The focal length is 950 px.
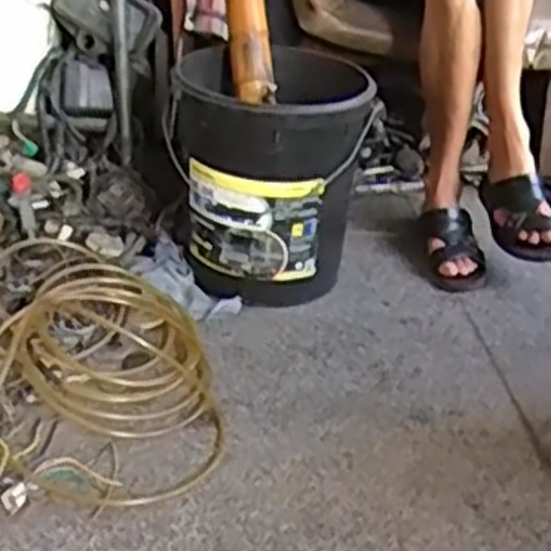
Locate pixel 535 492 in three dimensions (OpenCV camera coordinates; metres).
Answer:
(0.333, 0.278, 1.191)

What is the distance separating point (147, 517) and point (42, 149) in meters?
0.986

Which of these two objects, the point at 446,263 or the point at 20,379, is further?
the point at 446,263

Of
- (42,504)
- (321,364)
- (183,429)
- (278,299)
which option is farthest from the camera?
(278,299)

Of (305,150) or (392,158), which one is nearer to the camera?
(305,150)

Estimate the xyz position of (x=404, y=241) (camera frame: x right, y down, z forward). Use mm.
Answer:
(251, -66, 1837)

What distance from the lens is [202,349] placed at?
144.6cm

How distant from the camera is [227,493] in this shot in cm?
115.1

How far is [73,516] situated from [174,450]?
16.1 centimetres

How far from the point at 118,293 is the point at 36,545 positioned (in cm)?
51.7

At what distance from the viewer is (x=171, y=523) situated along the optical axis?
110.4 cm

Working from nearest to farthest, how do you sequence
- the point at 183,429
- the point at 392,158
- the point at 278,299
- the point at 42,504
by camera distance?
the point at 42,504 → the point at 183,429 → the point at 278,299 → the point at 392,158

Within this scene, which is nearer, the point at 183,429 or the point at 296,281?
the point at 183,429

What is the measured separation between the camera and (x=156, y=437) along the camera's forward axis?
1.251 meters

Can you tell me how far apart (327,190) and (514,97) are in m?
0.509

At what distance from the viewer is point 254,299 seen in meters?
1.578

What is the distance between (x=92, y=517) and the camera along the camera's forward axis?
1.108m

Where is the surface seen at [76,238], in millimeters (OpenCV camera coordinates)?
(-346, -64, 1685)

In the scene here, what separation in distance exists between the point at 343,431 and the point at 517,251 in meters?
0.621

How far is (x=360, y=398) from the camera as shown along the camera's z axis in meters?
1.366

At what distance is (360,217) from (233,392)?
67.2 cm

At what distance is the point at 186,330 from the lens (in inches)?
58.48

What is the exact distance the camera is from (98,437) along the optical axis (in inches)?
49.35
